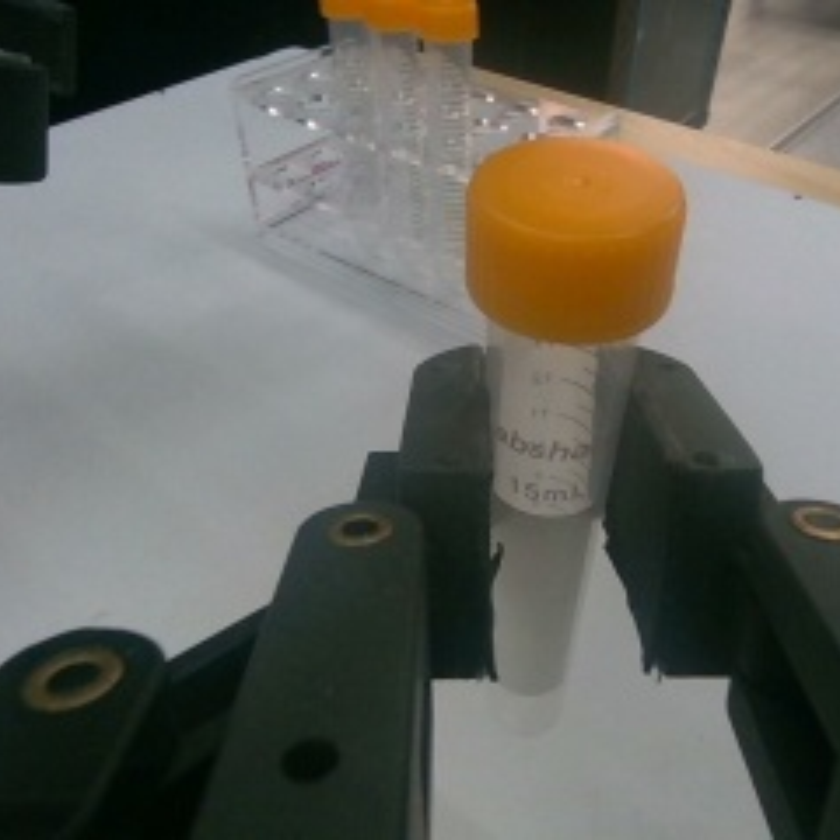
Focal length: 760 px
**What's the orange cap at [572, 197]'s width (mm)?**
about 18 mm

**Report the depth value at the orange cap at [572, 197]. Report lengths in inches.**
about 2.4 in

